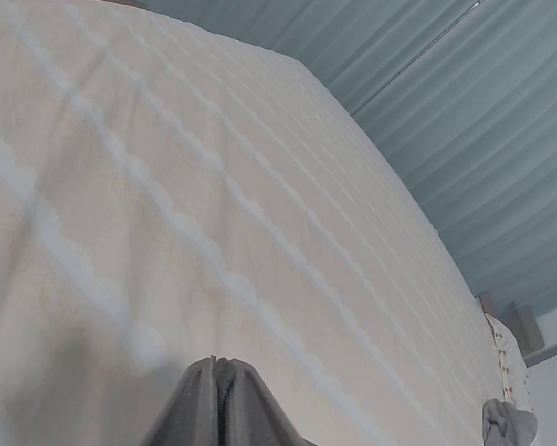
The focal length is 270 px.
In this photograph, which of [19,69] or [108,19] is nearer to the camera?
[19,69]

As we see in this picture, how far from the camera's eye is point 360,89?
130.4 cm

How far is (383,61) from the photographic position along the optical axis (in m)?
1.216

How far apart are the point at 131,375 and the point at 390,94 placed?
4.921ft

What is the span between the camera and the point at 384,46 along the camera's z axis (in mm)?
1187

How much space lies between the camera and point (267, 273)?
0.695 ft

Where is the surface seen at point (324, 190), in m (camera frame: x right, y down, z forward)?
(0.065, -0.046, 0.390)

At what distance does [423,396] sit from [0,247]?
0.447m

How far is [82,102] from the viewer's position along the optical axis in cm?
16.2

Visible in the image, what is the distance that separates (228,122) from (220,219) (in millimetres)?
151

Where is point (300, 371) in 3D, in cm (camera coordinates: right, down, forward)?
(1.9, 10.6, 18.3)

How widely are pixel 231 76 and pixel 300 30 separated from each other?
120.5 centimetres

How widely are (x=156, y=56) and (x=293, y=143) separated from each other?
8.94 inches

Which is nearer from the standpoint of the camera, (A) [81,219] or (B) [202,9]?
(A) [81,219]

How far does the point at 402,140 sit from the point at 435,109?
22.6cm

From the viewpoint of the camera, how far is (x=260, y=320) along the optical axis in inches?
7.16

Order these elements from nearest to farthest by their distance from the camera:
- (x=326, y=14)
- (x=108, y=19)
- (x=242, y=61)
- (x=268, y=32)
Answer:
(x=108, y=19) < (x=242, y=61) < (x=326, y=14) < (x=268, y=32)

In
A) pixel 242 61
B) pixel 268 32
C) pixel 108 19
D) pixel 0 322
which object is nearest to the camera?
pixel 0 322

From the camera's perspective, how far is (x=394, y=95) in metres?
1.259

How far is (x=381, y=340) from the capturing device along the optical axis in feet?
0.954

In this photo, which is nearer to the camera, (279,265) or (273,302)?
(273,302)

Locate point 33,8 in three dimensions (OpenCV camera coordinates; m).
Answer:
(-0.241, -0.232, 0.162)

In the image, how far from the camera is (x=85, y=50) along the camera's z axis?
0.194 meters
